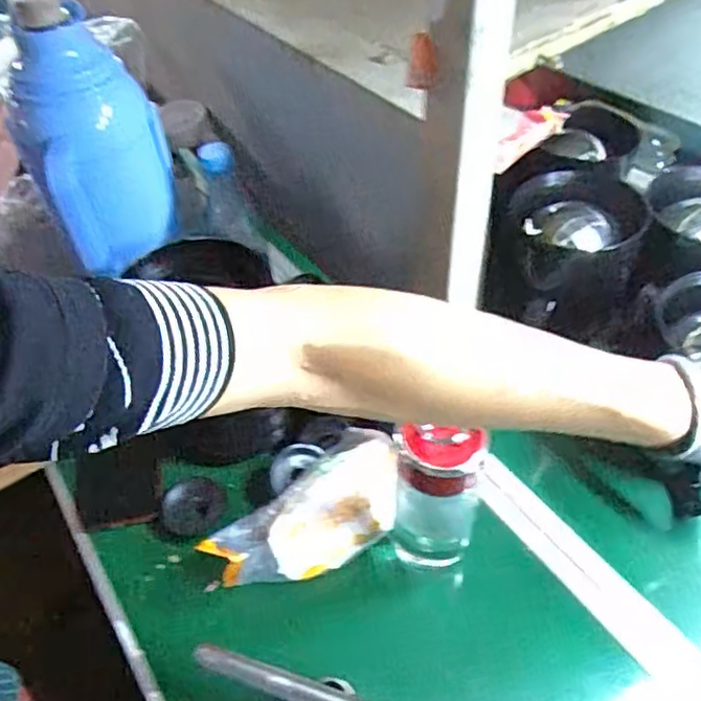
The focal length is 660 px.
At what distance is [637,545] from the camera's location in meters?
0.644

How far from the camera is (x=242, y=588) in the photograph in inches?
22.51

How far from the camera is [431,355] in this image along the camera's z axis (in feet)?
1.109

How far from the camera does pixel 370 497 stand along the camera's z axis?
584 mm

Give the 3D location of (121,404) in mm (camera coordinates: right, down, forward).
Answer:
(-89, 21, 255)

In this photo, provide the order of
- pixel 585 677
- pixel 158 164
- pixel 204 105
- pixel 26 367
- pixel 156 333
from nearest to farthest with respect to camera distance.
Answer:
pixel 26 367 < pixel 156 333 < pixel 585 677 < pixel 158 164 < pixel 204 105

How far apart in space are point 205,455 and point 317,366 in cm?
37.1

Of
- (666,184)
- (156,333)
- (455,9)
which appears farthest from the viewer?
(666,184)

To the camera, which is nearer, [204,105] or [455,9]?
[455,9]

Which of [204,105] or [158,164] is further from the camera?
[204,105]

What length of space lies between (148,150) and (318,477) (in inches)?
13.55

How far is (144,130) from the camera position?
611 millimetres

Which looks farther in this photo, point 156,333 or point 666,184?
point 666,184

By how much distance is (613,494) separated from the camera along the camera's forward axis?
2.124 ft

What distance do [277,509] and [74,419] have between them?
33.0 cm

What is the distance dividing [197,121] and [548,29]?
18.83 inches

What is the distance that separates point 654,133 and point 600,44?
0.180 meters

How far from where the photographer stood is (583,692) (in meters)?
0.542

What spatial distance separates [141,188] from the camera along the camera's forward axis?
2.040 feet

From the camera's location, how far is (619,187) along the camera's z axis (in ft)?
2.281

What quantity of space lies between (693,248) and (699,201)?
0.066 m

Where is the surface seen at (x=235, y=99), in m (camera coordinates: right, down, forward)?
(-0.139, -0.303, 0.794)

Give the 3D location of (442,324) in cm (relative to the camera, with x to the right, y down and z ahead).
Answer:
(4.8, -1.3, 34.4)
